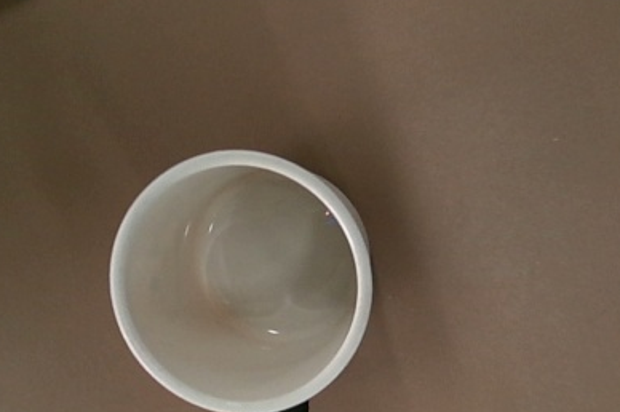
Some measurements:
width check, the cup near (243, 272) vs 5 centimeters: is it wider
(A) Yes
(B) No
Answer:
(A)
